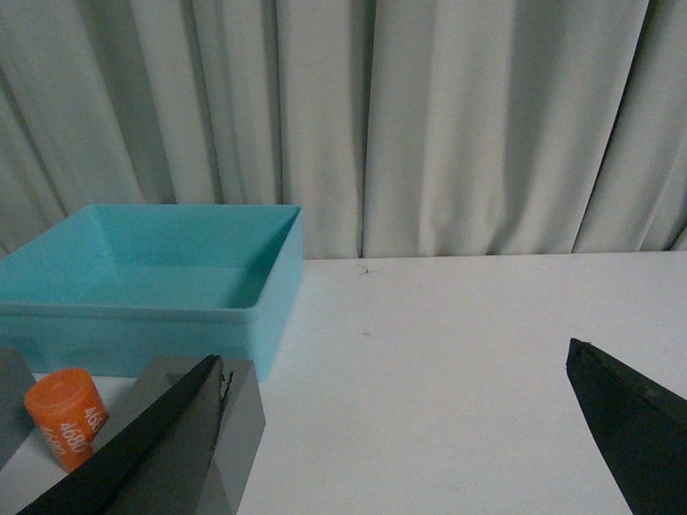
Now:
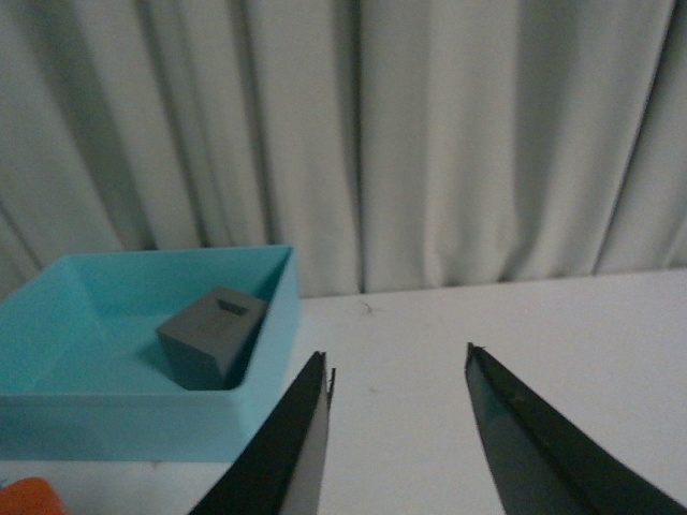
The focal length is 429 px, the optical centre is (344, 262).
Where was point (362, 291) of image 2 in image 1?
[360, 255]
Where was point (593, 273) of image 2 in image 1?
[572, 251]
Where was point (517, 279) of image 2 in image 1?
[504, 253]
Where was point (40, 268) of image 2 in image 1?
[65, 215]
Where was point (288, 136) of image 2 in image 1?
[305, 104]
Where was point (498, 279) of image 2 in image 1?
[486, 252]
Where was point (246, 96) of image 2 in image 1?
[270, 65]
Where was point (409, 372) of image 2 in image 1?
[400, 323]
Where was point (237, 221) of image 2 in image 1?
[252, 181]
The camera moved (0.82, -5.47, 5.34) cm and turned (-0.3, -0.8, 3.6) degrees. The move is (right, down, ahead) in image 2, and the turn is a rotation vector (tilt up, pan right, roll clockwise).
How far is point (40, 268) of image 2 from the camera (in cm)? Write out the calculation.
In image 1: (65, 215)
Lens distortion: small
With the camera's turn undone = (65, 215) rotated by (0.3, 0.8, -3.6) degrees = (71, 230)
Parallax in y = 230 - 268 = -38 px
Pixels from centre = 230 - 262 = -32 px
Depth = (focal length * move down - pixels from centre * move ahead) / parallax = (429 * (-5.47) - (-32) * 5.34) / (-38) = (-2346.63 - (-170.88)) / (-38) = -2175.75 / (-38) = 57.3 cm
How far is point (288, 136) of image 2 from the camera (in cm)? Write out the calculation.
In image 1: (305, 104)
Lens distortion: small
With the camera's turn undone = (305, 104) rotated by (0.3, 0.8, -3.6) degrees = (301, 104)
Parallax in y = 104 - 136 = -32 px
Pixels from centre = 104 - 262 = -158 px
Depth = (focal length * move down - pixels from centre * move ahead) / parallax = (429 * (-5.47) - (-158) * 5.34) / (-32) = (-2346.63 - (-843.72)) / (-32) = -1502.91 / (-32) = 47.0 cm
